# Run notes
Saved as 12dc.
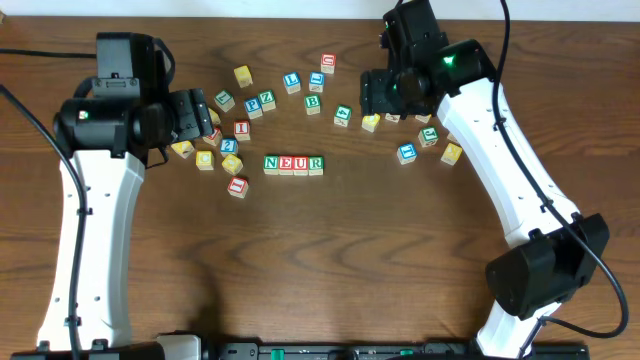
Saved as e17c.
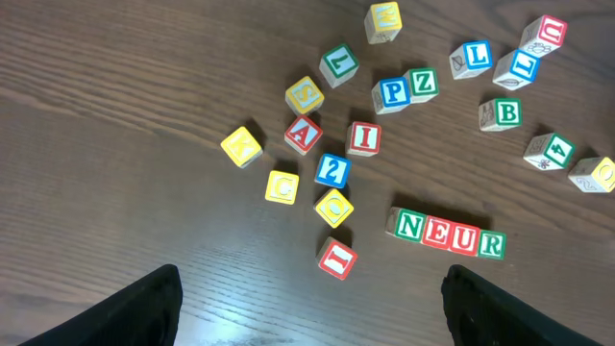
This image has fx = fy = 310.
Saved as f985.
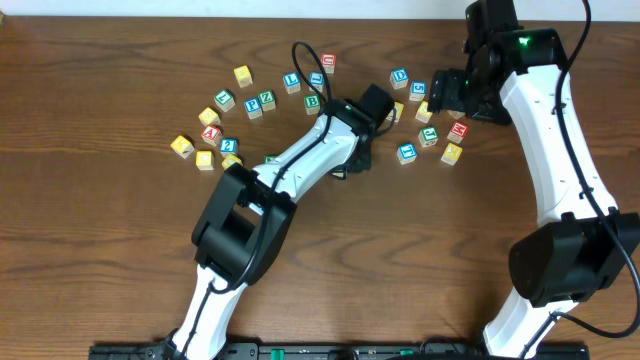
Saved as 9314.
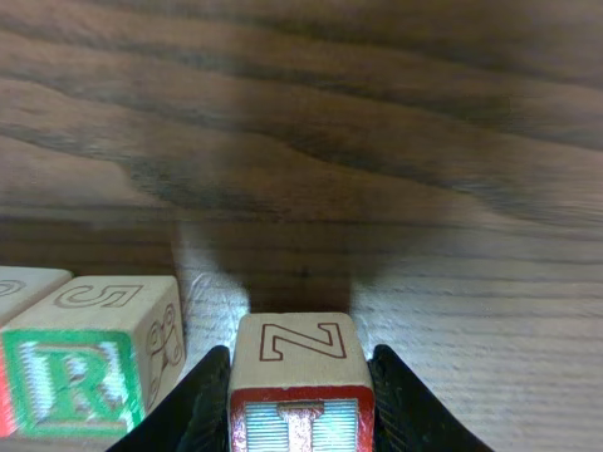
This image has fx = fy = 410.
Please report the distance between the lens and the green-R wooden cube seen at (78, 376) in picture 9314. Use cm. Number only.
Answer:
8.8
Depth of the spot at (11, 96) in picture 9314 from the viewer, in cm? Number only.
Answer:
10.2
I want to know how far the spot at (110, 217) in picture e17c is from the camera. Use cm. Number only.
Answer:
32.5
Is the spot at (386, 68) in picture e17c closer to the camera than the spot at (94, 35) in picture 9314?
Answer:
No
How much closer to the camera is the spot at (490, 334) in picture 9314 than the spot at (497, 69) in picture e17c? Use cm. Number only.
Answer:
24.8
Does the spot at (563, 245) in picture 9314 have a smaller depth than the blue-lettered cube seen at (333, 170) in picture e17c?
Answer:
Yes
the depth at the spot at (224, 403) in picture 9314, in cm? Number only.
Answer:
8.3
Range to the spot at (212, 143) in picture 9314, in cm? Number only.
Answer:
10.4
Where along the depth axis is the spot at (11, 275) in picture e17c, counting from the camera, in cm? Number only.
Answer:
31.5
